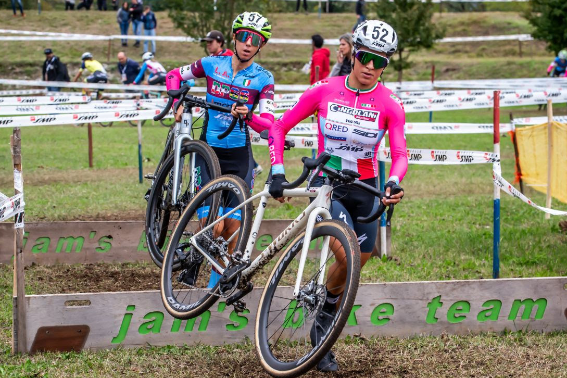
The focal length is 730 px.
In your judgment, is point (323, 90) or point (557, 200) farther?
point (557, 200)

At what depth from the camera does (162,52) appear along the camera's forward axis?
35.9 metres

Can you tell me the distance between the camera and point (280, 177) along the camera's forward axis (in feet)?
16.8

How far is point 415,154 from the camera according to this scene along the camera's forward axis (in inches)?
311

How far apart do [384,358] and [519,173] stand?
770 centimetres

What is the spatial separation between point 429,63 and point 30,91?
71.2ft

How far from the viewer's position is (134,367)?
17.3ft

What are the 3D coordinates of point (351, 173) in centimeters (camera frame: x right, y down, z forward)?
(44, -10, 472)

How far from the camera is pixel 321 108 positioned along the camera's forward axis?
535 cm

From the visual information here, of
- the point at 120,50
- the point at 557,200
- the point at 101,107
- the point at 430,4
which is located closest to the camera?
the point at 557,200

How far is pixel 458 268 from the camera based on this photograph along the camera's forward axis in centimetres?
815

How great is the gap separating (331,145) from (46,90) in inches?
890

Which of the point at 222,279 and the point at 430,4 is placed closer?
the point at 222,279

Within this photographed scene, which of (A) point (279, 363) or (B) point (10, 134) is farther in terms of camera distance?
(B) point (10, 134)

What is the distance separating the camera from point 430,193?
13003 millimetres

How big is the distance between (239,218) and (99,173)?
9581mm

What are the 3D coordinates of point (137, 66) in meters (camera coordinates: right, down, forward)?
(-5.07, -4.27, 25.41)

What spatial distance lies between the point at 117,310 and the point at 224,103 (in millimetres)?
2115

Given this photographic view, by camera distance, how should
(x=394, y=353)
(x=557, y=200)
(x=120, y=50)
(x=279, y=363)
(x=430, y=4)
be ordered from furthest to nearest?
1. (x=120, y=50)
2. (x=430, y=4)
3. (x=557, y=200)
4. (x=394, y=353)
5. (x=279, y=363)

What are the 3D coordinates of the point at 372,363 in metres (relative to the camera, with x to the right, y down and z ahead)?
(0.66, 1.29, 5.38)

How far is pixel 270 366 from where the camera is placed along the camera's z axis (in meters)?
4.72

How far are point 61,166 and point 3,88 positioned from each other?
17819 millimetres

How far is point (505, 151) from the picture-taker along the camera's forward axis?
18200 millimetres
